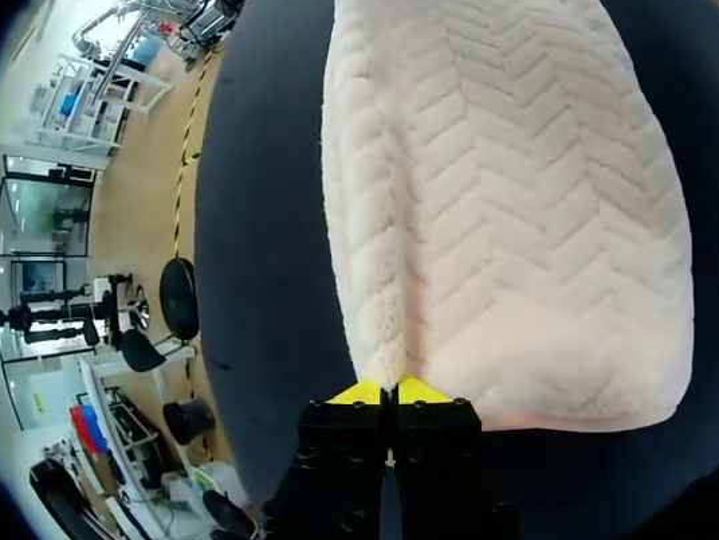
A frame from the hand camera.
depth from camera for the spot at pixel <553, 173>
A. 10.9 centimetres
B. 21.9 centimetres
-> A
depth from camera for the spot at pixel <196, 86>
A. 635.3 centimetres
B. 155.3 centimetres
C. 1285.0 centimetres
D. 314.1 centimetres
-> B
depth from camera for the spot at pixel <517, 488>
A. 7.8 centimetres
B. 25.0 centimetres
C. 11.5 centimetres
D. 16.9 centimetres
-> C
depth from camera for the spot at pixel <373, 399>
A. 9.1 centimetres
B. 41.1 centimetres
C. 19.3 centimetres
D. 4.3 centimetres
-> A
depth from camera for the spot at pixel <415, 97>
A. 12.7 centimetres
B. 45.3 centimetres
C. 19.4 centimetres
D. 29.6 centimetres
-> A
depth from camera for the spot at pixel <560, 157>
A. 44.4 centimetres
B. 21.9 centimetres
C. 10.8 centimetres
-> C
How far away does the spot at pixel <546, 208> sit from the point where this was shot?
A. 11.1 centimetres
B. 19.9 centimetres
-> A
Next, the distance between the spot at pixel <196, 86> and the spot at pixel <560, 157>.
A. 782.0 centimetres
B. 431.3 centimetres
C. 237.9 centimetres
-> C
